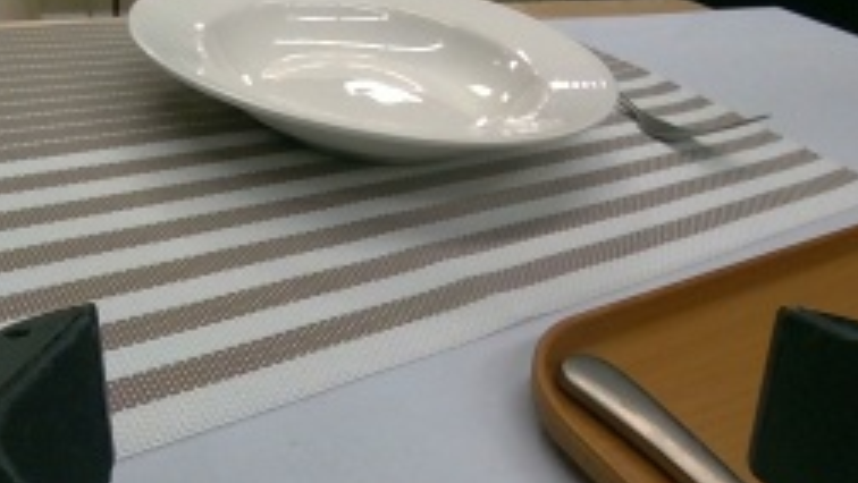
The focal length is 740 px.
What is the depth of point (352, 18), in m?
0.390
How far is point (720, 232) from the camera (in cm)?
30.3
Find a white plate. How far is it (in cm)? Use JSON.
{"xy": [396, 69], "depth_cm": 37.7}
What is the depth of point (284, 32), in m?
0.371
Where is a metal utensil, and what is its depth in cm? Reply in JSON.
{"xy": [600, 389], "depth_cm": 20.0}
